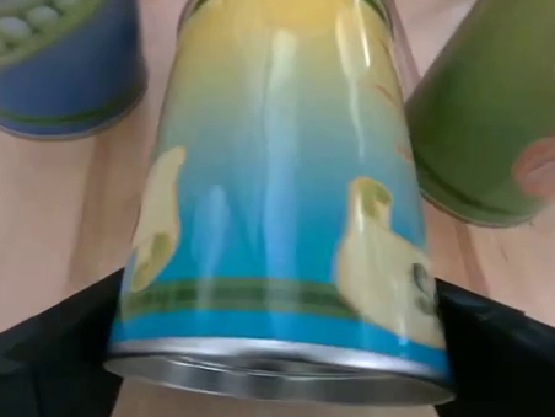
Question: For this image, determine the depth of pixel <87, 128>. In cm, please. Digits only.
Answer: 13.4

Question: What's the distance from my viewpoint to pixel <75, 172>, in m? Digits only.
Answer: 0.126

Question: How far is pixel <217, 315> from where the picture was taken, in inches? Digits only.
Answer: 2.4

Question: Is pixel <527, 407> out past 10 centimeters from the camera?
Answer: Nope.

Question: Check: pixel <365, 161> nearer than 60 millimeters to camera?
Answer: Nope.

